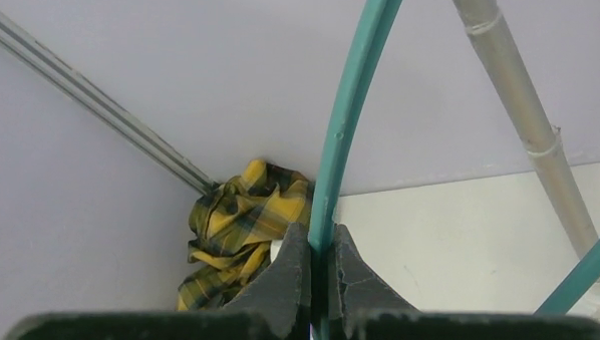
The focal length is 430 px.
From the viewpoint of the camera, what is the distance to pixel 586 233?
363 mm

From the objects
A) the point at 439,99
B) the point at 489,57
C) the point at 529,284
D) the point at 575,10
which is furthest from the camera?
the point at 439,99

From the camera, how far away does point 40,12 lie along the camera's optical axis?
2.224 ft

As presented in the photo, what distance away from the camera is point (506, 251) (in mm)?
547

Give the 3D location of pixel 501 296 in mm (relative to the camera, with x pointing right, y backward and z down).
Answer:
(249, -515, 156)

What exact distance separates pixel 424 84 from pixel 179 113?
1.444ft

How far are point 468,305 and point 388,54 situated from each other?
335 mm

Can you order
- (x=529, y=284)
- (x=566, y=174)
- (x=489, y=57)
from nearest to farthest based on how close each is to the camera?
(x=489, y=57)
(x=566, y=174)
(x=529, y=284)

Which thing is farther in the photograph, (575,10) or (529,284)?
(529,284)

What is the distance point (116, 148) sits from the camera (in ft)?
2.72

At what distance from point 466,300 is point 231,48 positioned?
1.513 feet

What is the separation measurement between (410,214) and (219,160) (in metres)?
0.40

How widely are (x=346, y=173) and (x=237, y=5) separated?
0.34m

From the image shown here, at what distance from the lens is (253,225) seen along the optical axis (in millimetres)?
744

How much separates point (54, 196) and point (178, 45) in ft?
1.11

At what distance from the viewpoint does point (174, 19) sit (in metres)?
0.60

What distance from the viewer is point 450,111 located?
1.856ft

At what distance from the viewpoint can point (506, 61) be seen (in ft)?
0.86

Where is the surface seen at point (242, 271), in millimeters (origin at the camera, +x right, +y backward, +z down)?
(-99, -760, 177)

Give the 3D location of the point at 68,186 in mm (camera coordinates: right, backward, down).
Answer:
(-392, -759, 28)

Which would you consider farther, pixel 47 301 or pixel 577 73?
pixel 47 301

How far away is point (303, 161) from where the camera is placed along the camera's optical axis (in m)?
0.78

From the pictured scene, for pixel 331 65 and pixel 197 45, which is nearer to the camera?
pixel 331 65
